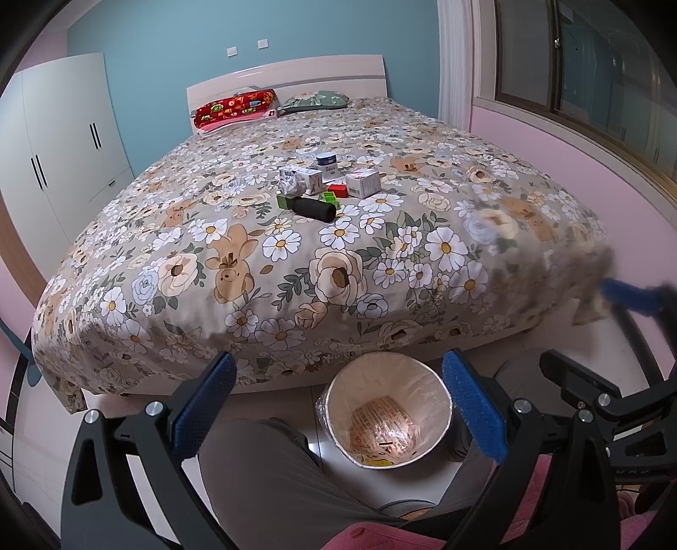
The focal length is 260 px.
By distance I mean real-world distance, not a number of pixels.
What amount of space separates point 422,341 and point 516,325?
0.275m

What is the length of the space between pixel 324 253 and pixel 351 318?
111mm

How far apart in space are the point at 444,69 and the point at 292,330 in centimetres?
250.3

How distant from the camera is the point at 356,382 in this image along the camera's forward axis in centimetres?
57.7

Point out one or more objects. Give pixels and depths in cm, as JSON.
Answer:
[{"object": "lined round wastebasket", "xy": [387, 408], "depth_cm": 69.0}]

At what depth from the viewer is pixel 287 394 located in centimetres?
76.6

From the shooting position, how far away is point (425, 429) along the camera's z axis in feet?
1.728

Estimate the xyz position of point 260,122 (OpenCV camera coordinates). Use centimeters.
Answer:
(-57.5, -112.4, 152.2)

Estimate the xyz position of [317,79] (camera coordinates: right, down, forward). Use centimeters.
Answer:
(-20.9, -174.3, 173.7)

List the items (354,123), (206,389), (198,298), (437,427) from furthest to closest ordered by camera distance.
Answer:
(354,123)
(437,427)
(198,298)
(206,389)

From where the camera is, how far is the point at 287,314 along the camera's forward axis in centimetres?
38.0

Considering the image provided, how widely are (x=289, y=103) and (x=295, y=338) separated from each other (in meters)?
1.896

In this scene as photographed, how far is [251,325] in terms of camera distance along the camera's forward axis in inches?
14.92

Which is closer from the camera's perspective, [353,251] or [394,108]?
[353,251]

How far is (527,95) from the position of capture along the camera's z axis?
3.750 feet

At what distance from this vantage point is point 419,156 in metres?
0.675

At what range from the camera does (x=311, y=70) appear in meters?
1.674

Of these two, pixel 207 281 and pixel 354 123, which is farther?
pixel 354 123
